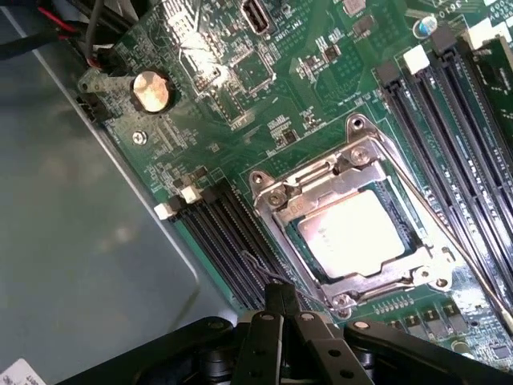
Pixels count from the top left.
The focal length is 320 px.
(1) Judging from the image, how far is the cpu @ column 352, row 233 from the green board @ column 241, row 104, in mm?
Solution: Just about 85 mm.
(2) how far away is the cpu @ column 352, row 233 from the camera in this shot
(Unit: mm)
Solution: Its depth is about 158 mm.
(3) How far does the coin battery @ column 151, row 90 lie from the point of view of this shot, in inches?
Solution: 6.3 in.
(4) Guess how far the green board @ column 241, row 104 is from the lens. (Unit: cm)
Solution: The camera is 15.6 cm from the green board @ column 241, row 104.
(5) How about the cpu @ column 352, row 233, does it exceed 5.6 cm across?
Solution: No.
